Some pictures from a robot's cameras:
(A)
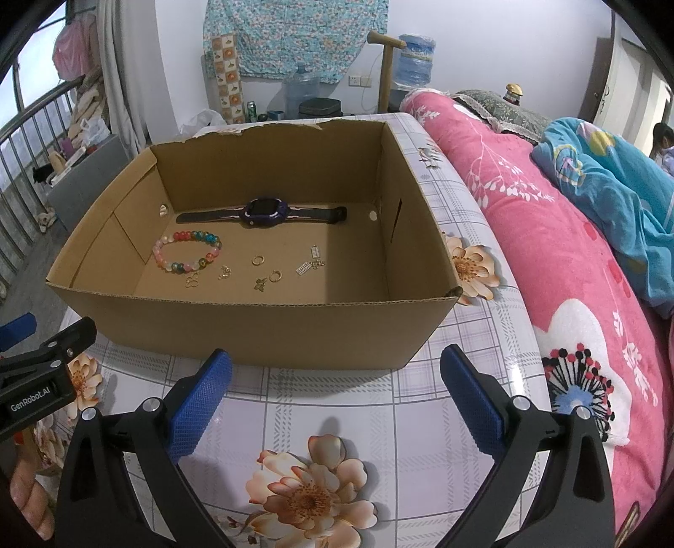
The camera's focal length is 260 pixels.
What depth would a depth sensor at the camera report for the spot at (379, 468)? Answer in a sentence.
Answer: From where the picture was taken, the spot at (379, 468) is about 0.150 m away.
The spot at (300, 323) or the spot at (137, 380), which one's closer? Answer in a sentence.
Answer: For the spot at (137, 380) versus the spot at (300, 323), closer to the camera is the spot at (300, 323).
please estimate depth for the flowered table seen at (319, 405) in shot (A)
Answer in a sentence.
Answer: The range from the camera to the flowered table seen at (319, 405) in shot (A) is 0.181 m.
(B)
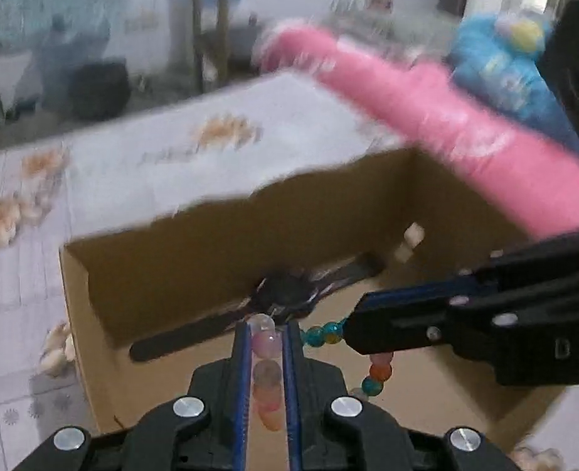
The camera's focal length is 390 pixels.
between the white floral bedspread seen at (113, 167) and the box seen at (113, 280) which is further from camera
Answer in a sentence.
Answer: Checking the white floral bedspread seen at (113, 167) against the box seen at (113, 280), the farther from the camera turns out to be the white floral bedspread.
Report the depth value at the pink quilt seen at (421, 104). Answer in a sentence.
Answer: Measured from the camera, the pink quilt seen at (421, 104) is 0.559 m away.
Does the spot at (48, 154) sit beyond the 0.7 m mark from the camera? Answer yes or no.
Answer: No
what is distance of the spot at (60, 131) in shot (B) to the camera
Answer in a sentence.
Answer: The image puts the spot at (60, 131) in shot (B) at a depth of 1.381 m.
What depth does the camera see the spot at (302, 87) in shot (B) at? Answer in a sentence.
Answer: The distance between the lens and the spot at (302, 87) in shot (B) is 0.631 m.
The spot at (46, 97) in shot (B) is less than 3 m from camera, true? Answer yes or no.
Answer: Yes
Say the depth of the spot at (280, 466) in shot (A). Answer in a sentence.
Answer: Measured from the camera, the spot at (280, 466) in shot (A) is 0.151 m away.
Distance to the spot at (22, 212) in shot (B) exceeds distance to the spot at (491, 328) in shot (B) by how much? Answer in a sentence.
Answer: Behind the spot at (491, 328) in shot (B), at a greater camera distance, sits the spot at (22, 212) in shot (B), by 0.287 m.
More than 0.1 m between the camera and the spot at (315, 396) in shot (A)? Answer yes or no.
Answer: Yes
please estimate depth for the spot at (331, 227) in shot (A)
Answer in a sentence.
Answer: The camera sees the spot at (331, 227) in shot (A) at a depth of 0.291 m.
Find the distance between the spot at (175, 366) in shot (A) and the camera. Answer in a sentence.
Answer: The range from the camera to the spot at (175, 366) in shot (A) is 0.192 m.
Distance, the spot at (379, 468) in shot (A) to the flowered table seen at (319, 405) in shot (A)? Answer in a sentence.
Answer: The 3D distance between the spot at (379, 468) in shot (A) and the flowered table seen at (319, 405) in shot (A) comes to 0.068 m.
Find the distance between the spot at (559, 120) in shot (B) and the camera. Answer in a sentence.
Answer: The range from the camera to the spot at (559, 120) in shot (B) is 0.541 m.
